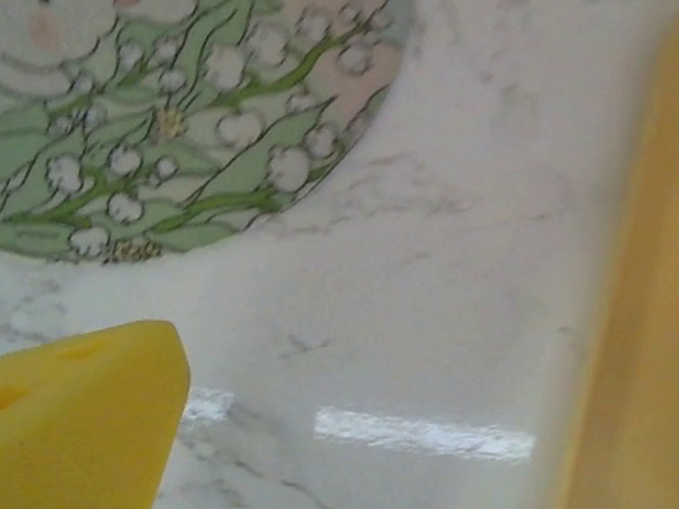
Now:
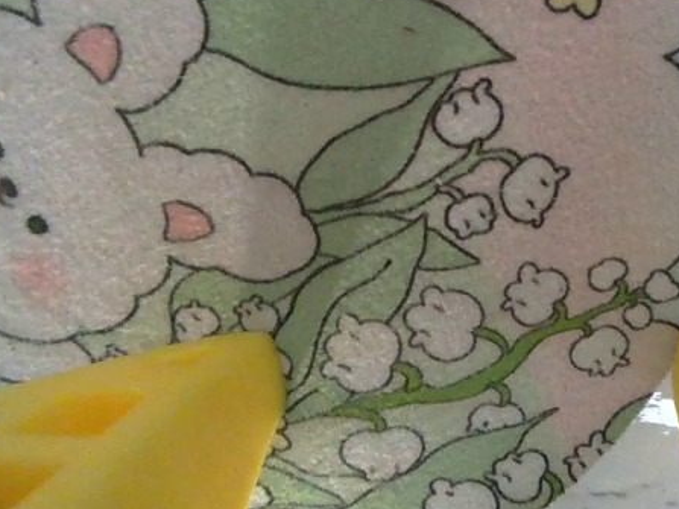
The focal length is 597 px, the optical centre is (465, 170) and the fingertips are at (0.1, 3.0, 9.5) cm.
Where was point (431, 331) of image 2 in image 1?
[261, 50]
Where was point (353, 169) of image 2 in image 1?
out of view
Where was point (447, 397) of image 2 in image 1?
[273, 90]
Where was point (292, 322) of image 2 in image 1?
[185, 49]
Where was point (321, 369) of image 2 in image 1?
[203, 78]
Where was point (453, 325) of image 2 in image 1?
[272, 46]
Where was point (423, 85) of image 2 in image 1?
out of view
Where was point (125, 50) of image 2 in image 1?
out of view
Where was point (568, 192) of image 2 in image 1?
out of view
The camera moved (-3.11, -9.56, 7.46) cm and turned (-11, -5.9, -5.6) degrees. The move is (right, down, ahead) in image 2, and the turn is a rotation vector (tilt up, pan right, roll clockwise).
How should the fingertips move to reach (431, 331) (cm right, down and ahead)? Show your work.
In image 1: (261, 50)
Lens distortion: small
With the camera's turn undone = (261, 50) rotated by (11, 5.9, 5.6) degrees = (336, -88)
Shift in y = -88 - 331 = -419 px
Pixels from centre = -88 - 170 = -258 px
Depth = (focal length · move down - pixels from centre · move ahead) / shift = (597 · (-9.56) - (-258) · 7.46) / (-419) = (-5707.32 - (-1924.68)) / (-419) = -3782.64 / (-419) = 9.0 cm
Right of the camera = (x - centre x) · depth / focal length = (431 - 465) · 9.0 / 597 = -0.5 cm
Down from the camera = (y - centre y) · depth / focal length = (331 - 170) · 9.0 / 597 = 2.4 cm
From the fingertips = (right, down, depth) - fingertips = (-0.5, 2.4, 9.0) - (0.1, 3.0, 9.5) = (-0.6, -0.6, -0.5) cm
If I closed now, would that point be between the fingertips? yes
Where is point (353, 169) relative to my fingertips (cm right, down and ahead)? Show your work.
In image 1: out of view, so can't triangulate
Depth ≈ 8.2 cm
Right of the camera = (x - centre x) · depth / focal length = (353 - 465) · 8.2 / 597 = -1.5 cm
Down from the camera = (y - centre y) · depth / focal length = (169 - 170) · 8.2 / 597 = 0.0 cm
From the fingertips = (right, down, depth) - fingertips = (-1.5, 0.0, 8.2) - (0.1, 3.0, 9.5) = (-1.6, -3.0, -1.3) cm
If I closed now, would that point be between the fingertips? no
